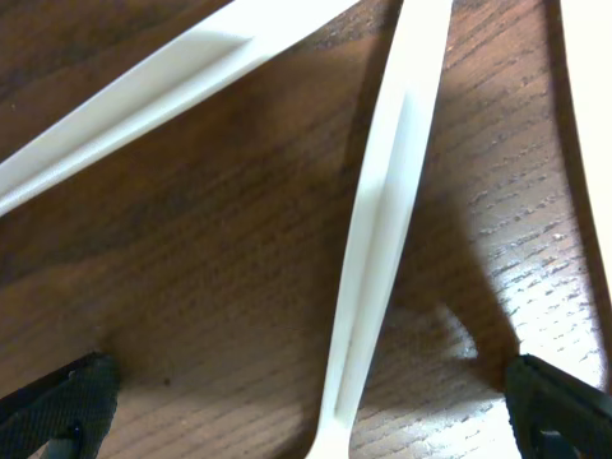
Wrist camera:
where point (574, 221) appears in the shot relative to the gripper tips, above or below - Above.
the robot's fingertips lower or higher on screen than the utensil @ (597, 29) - Lower.
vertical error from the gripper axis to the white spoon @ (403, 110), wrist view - Up: 5.8 centimeters.
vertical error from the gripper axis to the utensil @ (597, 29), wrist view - Up: 7.2 centimeters.
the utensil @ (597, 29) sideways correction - Right: 5.6 centimeters.
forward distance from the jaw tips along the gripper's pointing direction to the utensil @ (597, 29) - 1.5 centimeters.
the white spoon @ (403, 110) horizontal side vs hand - Right.
